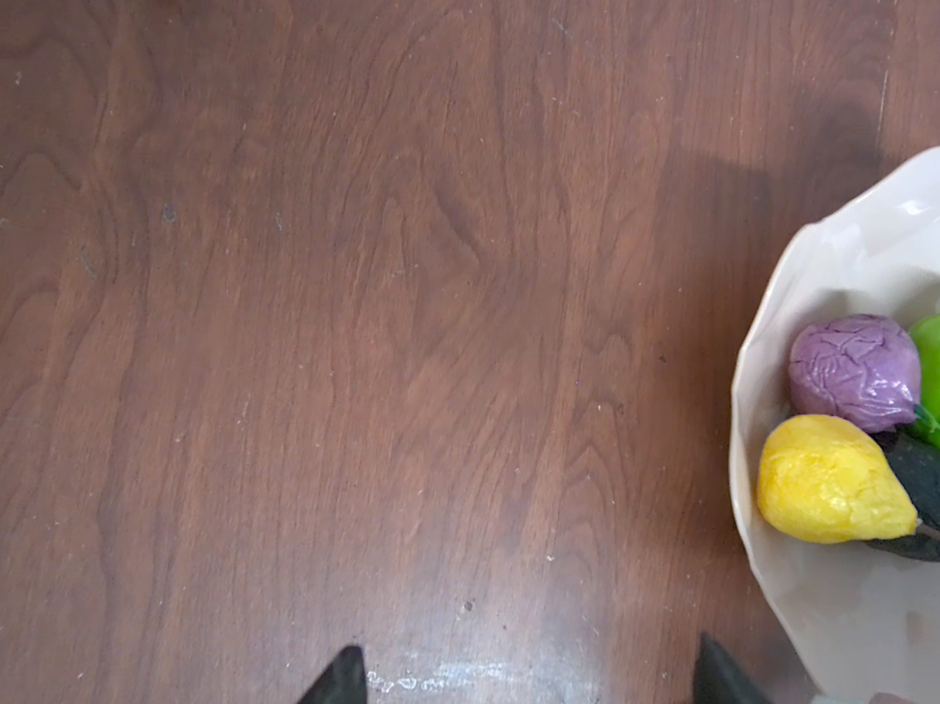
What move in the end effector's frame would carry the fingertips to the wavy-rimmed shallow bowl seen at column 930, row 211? Right 20.4 cm, up 3.3 cm, forward 21.1 cm.
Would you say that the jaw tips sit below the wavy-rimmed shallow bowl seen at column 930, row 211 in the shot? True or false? True.
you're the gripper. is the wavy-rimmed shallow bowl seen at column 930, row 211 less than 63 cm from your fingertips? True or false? True.
